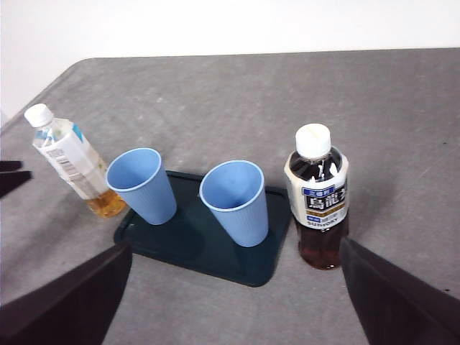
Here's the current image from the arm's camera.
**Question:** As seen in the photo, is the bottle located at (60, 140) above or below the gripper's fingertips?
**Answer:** The bottle located at (60, 140) appears above the gripper's fingertips in the photo.

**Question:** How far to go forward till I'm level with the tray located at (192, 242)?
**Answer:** 30.9 centimetres forward.

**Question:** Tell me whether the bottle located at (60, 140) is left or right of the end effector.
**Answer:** Easy: left.

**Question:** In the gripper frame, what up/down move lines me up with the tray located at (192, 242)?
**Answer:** The up/down move of the end effector in its own frame that lines it up with the tray located at (192, 242) is 20.2 centimetres down.

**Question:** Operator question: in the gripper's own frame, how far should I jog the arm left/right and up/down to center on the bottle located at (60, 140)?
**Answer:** It's 24.0 centimetres left and 4.9 centimetres down in the gripper's frame.

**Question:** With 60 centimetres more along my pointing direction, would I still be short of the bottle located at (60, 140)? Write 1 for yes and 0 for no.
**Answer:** 0

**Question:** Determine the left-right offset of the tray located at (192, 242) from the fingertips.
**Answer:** For the tray located at (192, 242): 6.5 centimetres left.

